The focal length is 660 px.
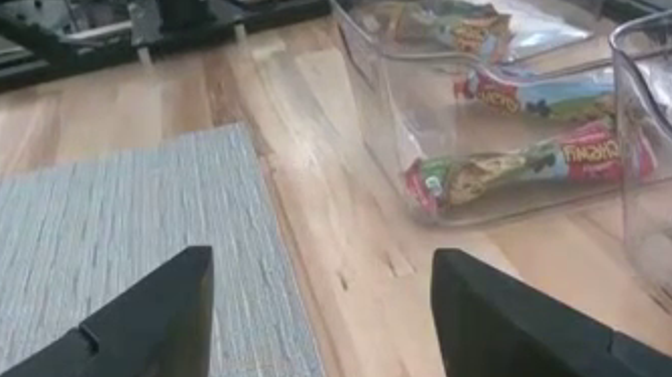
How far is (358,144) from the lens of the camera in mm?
477

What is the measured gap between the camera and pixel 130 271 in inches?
14.94

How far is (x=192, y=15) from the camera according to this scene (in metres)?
0.69

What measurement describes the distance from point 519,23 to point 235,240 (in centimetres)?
38.3

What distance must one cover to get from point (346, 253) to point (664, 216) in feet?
0.52

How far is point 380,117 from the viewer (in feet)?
1.34

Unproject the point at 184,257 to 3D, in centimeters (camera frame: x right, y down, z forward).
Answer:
(-2.3, 1.0, 9.8)

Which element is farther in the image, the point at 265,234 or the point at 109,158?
the point at 109,158

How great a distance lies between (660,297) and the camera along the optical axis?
1.034 ft

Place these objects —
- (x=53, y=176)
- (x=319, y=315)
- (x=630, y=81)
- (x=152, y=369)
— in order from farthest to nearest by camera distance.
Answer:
1. (x=53, y=176)
2. (x=319, y=315)
3. (x=630, y=81)
4. (x=152, y=369)

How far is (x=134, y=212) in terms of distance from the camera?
43.4cm

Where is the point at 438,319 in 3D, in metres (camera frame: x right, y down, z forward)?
(0.016, 0.021, 0.106)

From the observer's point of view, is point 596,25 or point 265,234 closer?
point 265,234

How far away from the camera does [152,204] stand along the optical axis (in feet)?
1.45

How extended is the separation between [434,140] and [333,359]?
5.80 inches

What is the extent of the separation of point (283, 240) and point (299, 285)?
0.04 m

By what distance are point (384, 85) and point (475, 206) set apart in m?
0.09

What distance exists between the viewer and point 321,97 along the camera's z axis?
555 mm

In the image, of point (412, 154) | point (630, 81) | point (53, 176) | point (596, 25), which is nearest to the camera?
point (630, 81)

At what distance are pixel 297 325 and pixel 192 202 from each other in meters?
0.15

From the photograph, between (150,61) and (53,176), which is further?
(150,61)

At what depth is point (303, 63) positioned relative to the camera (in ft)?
2.07

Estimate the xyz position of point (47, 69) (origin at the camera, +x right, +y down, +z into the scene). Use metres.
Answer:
(-0.321, -0.132, 0.687)
